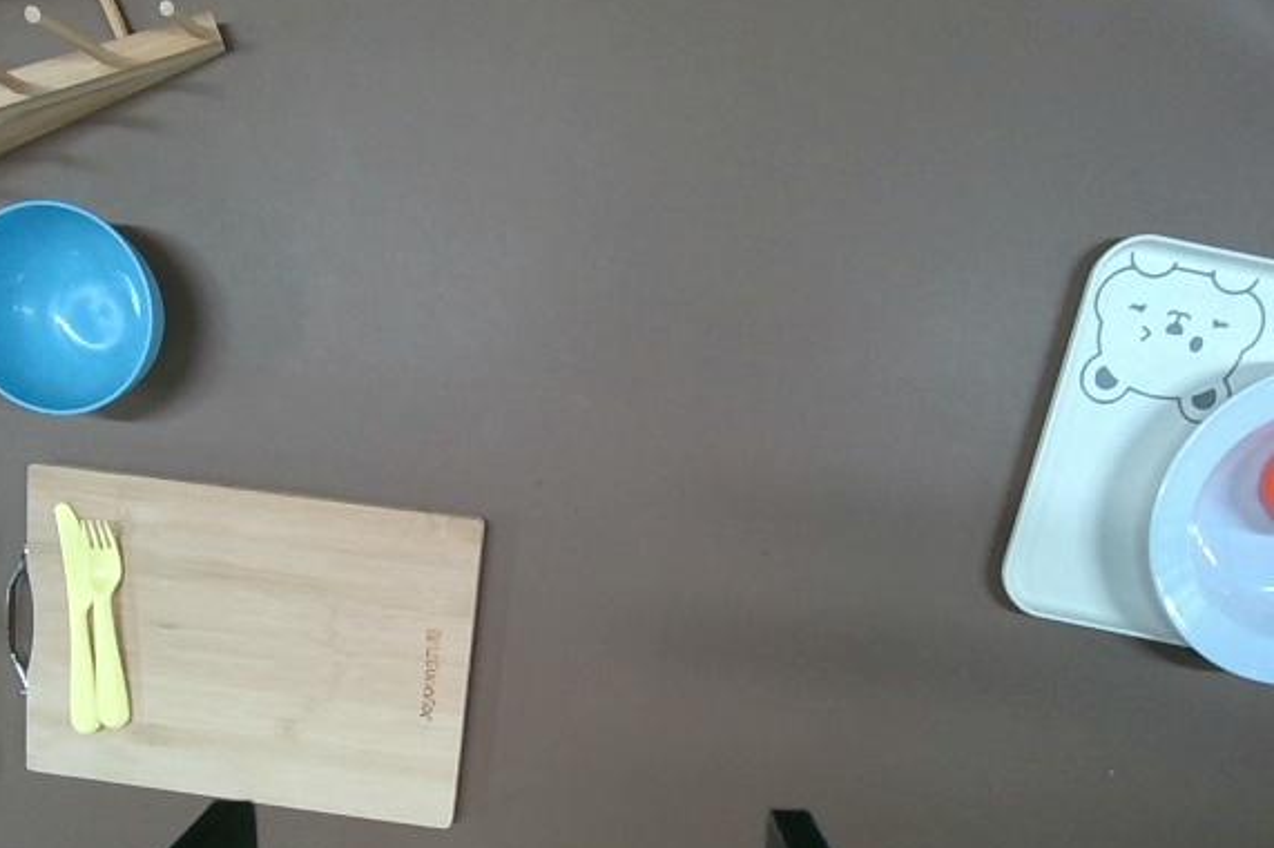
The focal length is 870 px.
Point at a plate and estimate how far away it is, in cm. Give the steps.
Pixel: (1212, 525)
Opposite edges: (1211, 413), (1211, 661)
Size in the image = 661 - 413 = 248 px
Real size: about 17.4 cm
Distance from the camera = focal length * real size / size in the image = 870 * 17.4 / 248 = 61.0 cm
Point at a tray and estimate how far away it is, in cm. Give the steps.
Pixel: (1172, 318)
Opposite edges: (1090, 625), (1203, 246)
Size in the image = sqrt((1203 - 1090)^2 + (625 - 246)^2) = 395 px
Real size: about 26.7 cm
Distance from the camera = focal length * real size / size in the image = 870 * 26.7 / 395 = 58.8 cm
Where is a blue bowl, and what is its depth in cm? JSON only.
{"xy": [56, 306], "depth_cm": 58.9}
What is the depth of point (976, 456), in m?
0.61
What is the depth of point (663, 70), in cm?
56.8
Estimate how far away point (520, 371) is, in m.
0.60
